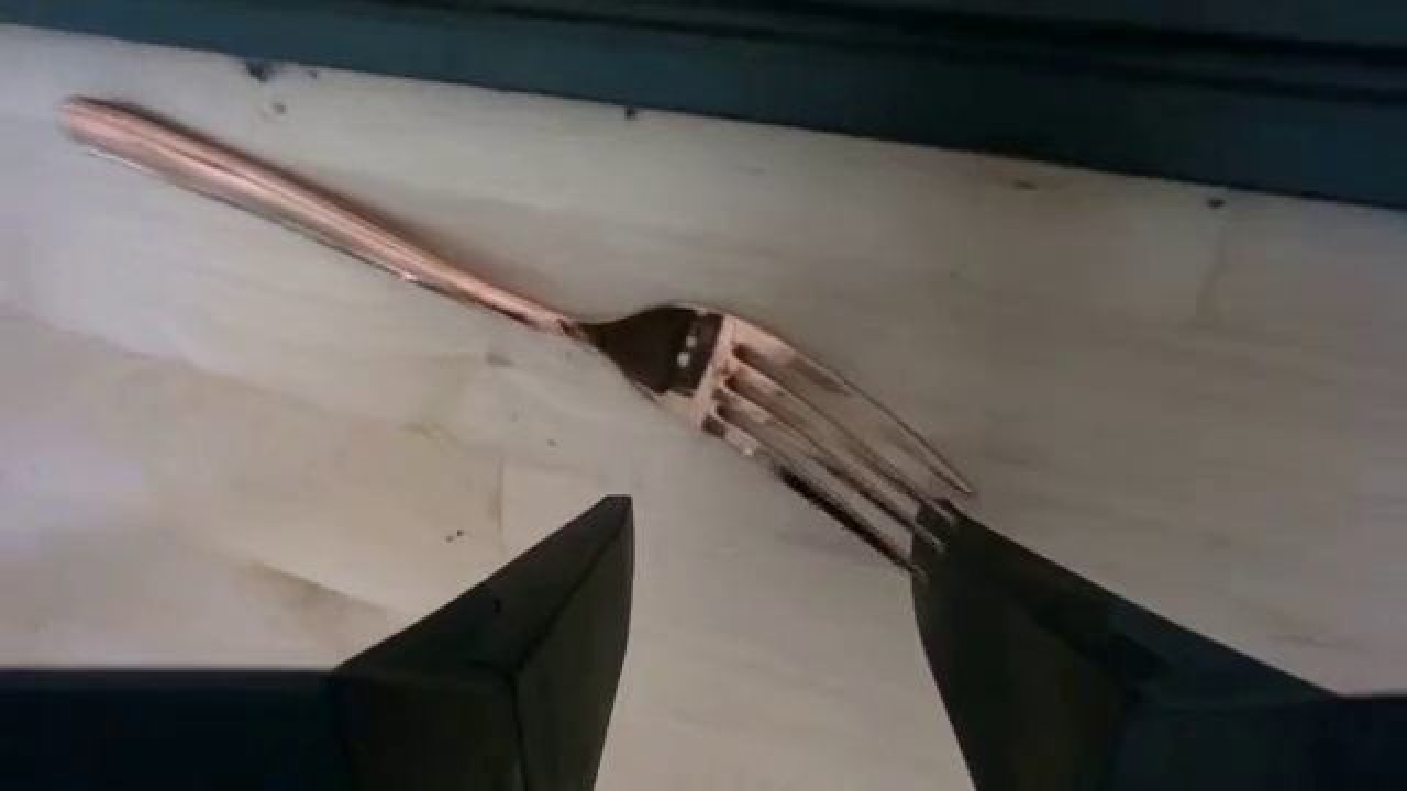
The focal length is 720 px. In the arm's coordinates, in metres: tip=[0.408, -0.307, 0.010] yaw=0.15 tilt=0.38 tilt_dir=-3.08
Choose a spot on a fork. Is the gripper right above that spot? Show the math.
Fork: pixel (748, 396)
Spot straight below the gripper: (792, 490)
Error right in the picture ≈ -0.008 m
Error up in the picture ≈ 0.015 m
Picture right, in the arm's axes = (cos(yaw), sin(yaw)) = (cos(0.15), sin(0.15)) = (0.989, 0.149)
Picture up, in the arm's axes = (-sin(yaw), cos(yaw)) = (-0.149, 0.989)
Move = error right · picture right + error up · picture up = -0.008 · (0.989, 0.149) + 0.015 · (-0.149, 0.989) = (-0.010, 0.014) m
Target = tip + move = (0.408, -0.307) + (-0.010, 0.014) = (0.398, -0.293) m
Distance to move = √((-0.010)² + 0.014²) = 0.017 m
Lined up (within 0.02 m)? 0.017 < 0.02, so yes
